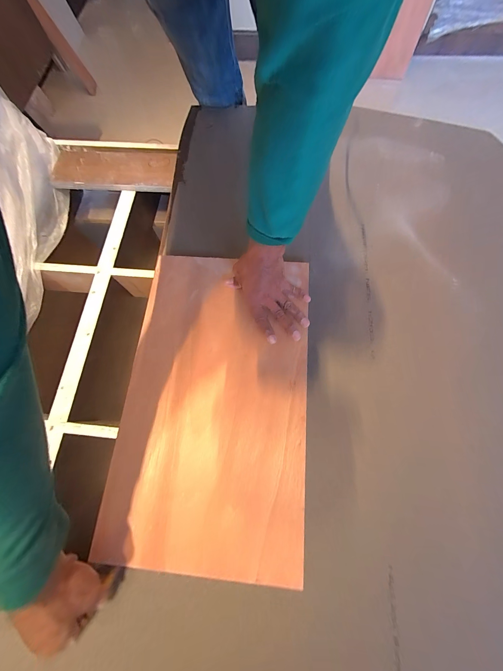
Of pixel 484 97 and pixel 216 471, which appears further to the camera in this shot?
pixel 484 97

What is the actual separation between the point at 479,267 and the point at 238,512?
29.88 inches

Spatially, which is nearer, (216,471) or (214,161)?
(216,471)

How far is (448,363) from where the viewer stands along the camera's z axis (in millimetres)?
485

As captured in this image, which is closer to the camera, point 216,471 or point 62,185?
point 216,471

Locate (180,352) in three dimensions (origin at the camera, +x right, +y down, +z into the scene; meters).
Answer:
(-0.137, 0.032, 0.465)

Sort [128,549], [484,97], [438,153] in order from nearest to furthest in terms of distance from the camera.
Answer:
[128,549] → [438,153] → [484,97]

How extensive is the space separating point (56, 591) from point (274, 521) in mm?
273

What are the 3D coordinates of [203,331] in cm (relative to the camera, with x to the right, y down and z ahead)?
(-9.5, -0.8, 47.7)

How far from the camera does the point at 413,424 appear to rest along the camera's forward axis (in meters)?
0.425

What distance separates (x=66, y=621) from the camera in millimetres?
263

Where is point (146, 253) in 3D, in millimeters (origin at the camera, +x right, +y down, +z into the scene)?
(-314, -244, 722)

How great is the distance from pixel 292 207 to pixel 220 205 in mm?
415

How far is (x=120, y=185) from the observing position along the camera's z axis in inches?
25.42

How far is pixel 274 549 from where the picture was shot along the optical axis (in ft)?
1.193

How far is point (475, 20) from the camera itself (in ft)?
3.607

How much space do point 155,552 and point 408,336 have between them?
585mm

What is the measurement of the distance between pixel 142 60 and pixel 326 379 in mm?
2212

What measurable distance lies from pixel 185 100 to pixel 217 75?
1.495 meters

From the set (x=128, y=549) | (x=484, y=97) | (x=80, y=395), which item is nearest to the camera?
(x=128, y=549)

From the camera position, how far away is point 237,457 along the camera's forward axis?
1.339 feet

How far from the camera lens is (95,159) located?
0.672 meters

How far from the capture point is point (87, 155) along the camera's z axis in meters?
0.675
